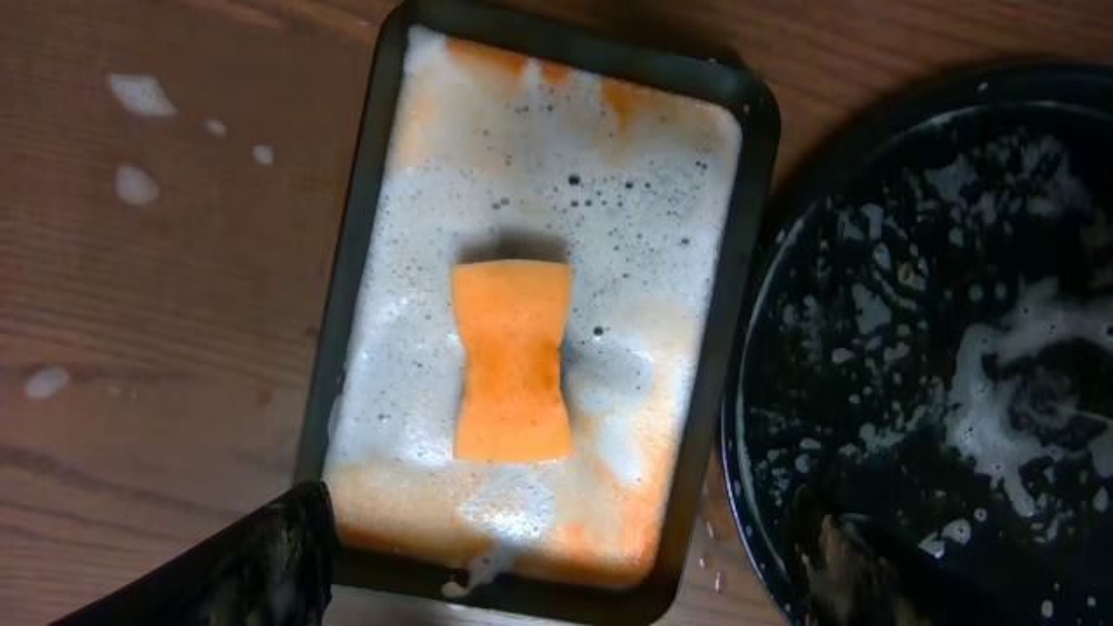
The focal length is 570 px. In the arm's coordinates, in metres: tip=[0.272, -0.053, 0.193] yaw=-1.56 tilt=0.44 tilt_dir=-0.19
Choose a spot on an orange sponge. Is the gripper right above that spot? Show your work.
Orange sponge: pixel (513, 362)
Where the gripper would land: (523, 375)
Offset right in the picture ≈ -0.005 m
Offset up in the picture ≈ 0.006 m
Picture right, in the arm's axes = (cos(yaw), sin(yaw)) = (cos(-1.56), sin(-1.56)) = (0.011, -1.000)
Picture up, in the arm's axes = (-sin(yaw), cos(yaw)) = (1.000, 0.011)
Move = offset right * picture right + offset up * picture up = -0.005 * (0.011, -1.000) + 0.006 * (1.000, 0.011) = (0.006, 0.005) m
New position = tip + move = (0.272, -0.053) + (0.006, 0.005) = (0.278, -0.048) m
Length of the move = sqrt(0.006^2 + 0.005^2) = 0.008 m
Lined up (within 0.02 m)? 0.008 < 0.02, so yes
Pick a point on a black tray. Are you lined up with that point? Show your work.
Black tray: pixel (920, 348)
Where the gripper would land: (523, 375)
Offset right in the picture ≈ 0.217 m
Offset up in the picture ≈ 0.012 m
Picture right, in the arm's axes = (cos(yaw), sin(yaw)) = (cos(-1.56), sin(-1.56)) = (0.011, -1.000)
Picture up, in the arm's axes = (-sin(yaw), cos(yaw)) = (1.000, 0.011)
Move = offset right * picture right + offset up * picture up = 0.217 * (0.011, -1.000) + 0.012 * (1.000, 0.011) = (0.014, -0.217) m
New position = tip + move = (0.272, -0.053) + (0.014, -0.217) = (0.286, -0.270) m
Length of the move = sqrt(0.014^2 + (-0.217)^2) = 0.217 m
Lined up (within 0.02 m)? 0.217 >= 0.02, so no
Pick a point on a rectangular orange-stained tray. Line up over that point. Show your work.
Rectangular orange-stained tray: pixel (745, 261)
Where the gripper would land: (523, 375)
Offset right in the picture ≈ 0.114 m
Offset up in the picture ≈ 0.057 m
Picture right, in the arm's axes = (cos(yaw), sin(yaw)) = (cos(-1.56), sin(-1.56)) = (0.011, -1.000)
Picture up, in the arm's axes = (-sin(yaw), cos(yaw)) = (1.000, 0.011)
Move = offset right * picture right + offset up * picture up = 0.114 * (0.011, -1.000) + 0.057 * (1.000, 0.011) = (0.058, -0.113) m
New position = tip + move = (0.272, -0.053) + (0.058, -0.113) = (0.330, -0.166) m
Length of the move = sqrt(0.058^2 + (-0.113)^2) = 0.127 m
Lined up before the move (within 0.02 m)? 0.127 >= 0.02, so no
